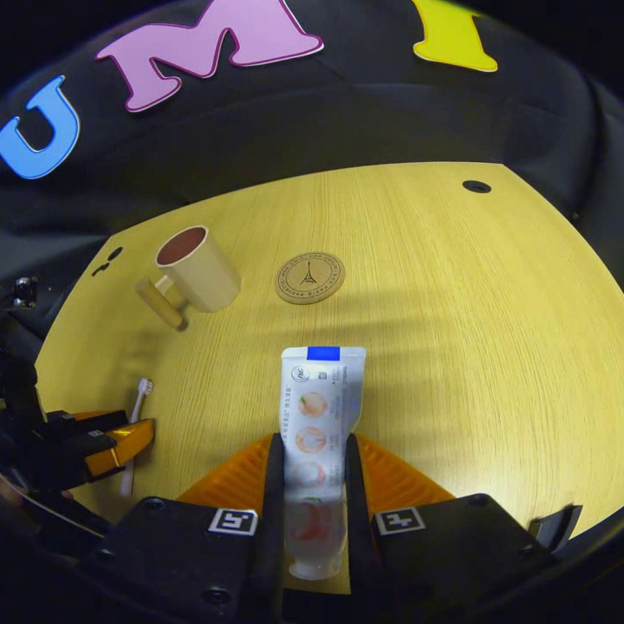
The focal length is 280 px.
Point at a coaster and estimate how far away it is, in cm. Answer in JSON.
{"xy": [312, 274], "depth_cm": 34.6}
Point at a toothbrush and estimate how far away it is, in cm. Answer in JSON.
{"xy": [146, 384], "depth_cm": 30.0}
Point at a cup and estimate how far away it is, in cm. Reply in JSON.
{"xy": [192, 263], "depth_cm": 28.9}
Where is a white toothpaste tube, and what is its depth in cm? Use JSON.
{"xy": [323, 369], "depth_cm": 13.4}
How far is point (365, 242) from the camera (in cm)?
36.1
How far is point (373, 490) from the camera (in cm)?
8.5
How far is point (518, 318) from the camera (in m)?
0.235
